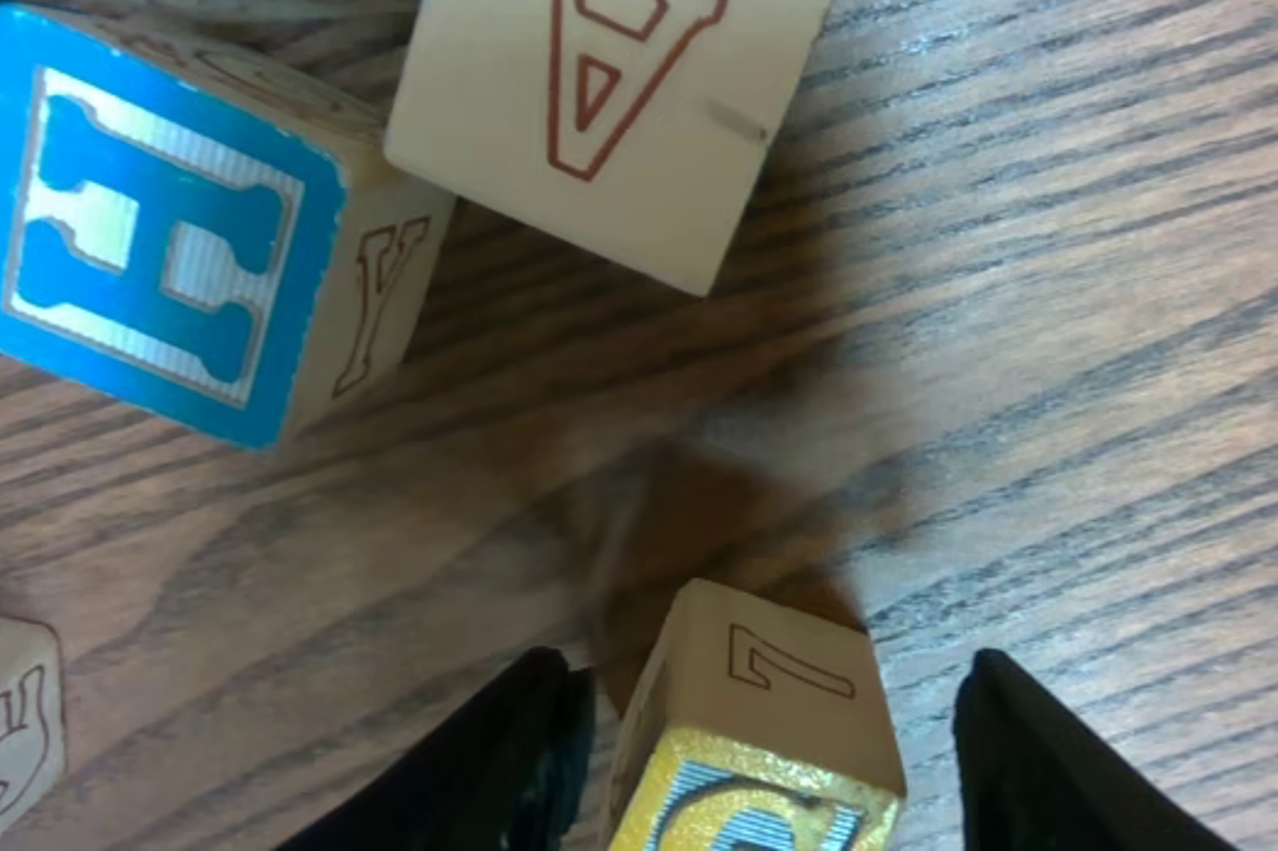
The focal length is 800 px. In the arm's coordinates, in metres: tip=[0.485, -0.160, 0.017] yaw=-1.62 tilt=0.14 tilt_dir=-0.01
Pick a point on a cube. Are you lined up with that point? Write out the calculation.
Cube: pixel (757, 757)
Spot straight below the gripper: (739, 693)
Error right in the picture ≈ 0.002 m
Error up in the picture ≈ 0.000 m
Picture right, in the arm's axes = (cos(yaw), sin(yaw)) = (cos(-1.62), sin(-1.62)) = (-0.049, -0.999)
Picture up, in the arm's axes = (-sin(yaw), cos(yaw)) = (0.999, -0.049)
Move = error right × picture right + error up × picture up = 0.002 × (-0.049, -0.999) + 0.000 × (0.999, -0.049) = (0.000, -0.002) m
Goal = tip + move = (0.485, -0.160) + (0.000, -0.002) = (0.485, -0.162) m
Length of the move = √(0.000² + (-0.002)²) = 0.002 m
Lined up (within 0.02 m)? 0.002 < 0.02, so yes
